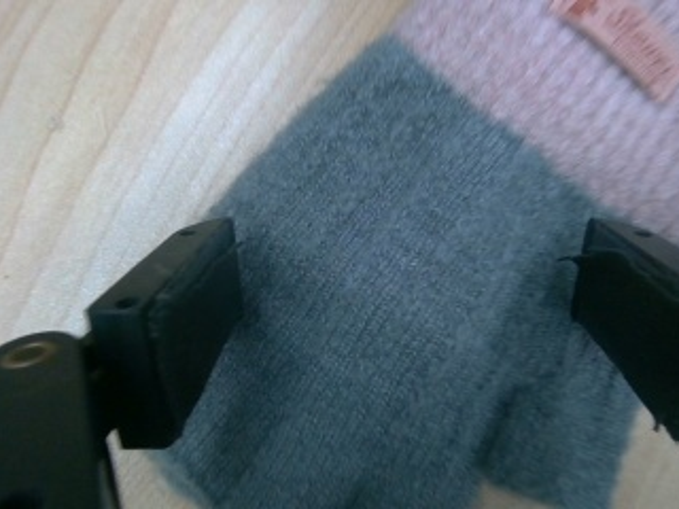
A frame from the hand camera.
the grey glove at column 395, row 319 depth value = 10 cm.
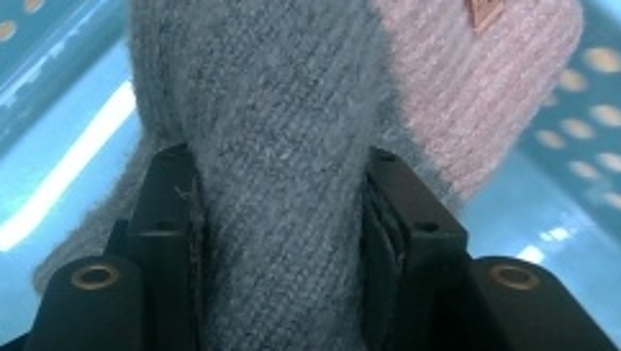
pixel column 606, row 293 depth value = 21 cm.
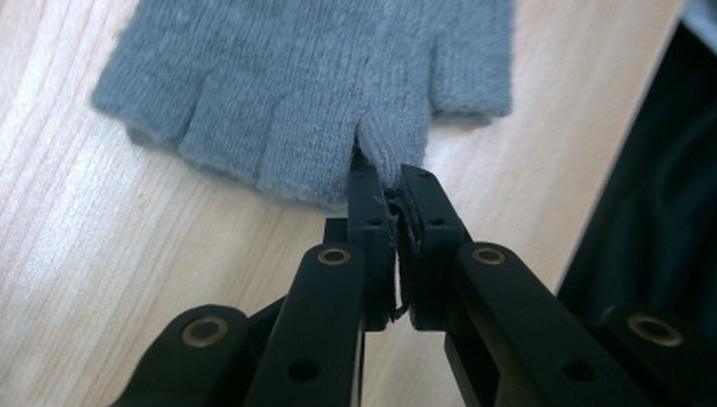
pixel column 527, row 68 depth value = 14 cm.
